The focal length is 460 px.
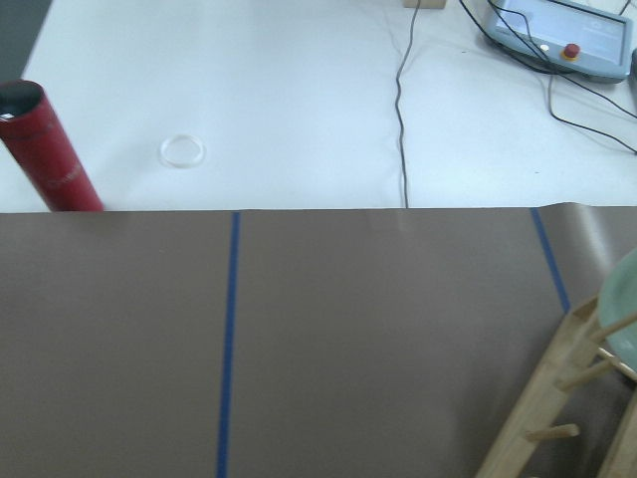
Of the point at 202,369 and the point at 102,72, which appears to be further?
the point at 102,72

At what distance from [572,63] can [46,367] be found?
1027 millimetres

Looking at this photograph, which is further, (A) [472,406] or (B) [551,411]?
(A) [472,406]

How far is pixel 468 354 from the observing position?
521 millimetres

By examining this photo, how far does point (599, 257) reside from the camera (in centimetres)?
60.1

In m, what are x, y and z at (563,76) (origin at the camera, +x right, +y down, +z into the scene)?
(0.503, -0.338, 0.945)

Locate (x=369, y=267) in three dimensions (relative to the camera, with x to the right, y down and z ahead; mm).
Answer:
(63, 32, 565)

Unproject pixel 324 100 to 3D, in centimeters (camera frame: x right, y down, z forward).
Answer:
(1.2, -25.9, 85.1)

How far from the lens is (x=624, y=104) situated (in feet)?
3.02

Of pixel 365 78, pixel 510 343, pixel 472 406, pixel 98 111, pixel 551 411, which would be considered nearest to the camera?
pixel 551 411

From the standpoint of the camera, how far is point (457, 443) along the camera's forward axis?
1.553 feet

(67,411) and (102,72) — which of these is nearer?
(67,411)

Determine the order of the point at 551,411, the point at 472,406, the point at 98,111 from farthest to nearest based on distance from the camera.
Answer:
the point at 98,111, the point at 472,406, the point at 551,411

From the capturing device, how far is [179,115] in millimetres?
801

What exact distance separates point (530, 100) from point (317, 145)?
1.454ft

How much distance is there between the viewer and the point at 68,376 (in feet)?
1.54

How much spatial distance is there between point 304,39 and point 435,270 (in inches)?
23.38

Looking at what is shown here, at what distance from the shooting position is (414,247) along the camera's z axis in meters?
0.59

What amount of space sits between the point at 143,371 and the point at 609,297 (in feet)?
1.54

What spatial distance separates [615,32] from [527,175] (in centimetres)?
47.0

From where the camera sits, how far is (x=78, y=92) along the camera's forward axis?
0.81 m

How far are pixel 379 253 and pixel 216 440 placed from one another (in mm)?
281

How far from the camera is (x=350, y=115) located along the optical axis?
0.84 m
